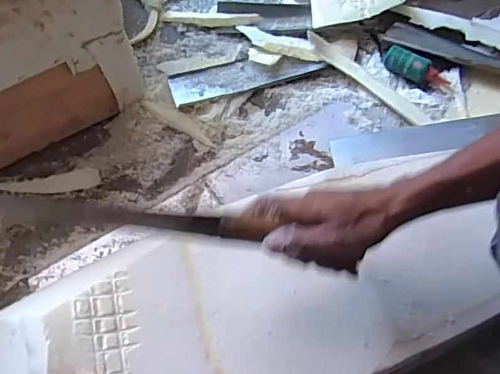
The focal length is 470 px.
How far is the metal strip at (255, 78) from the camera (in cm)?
85.4
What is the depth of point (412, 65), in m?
0.813
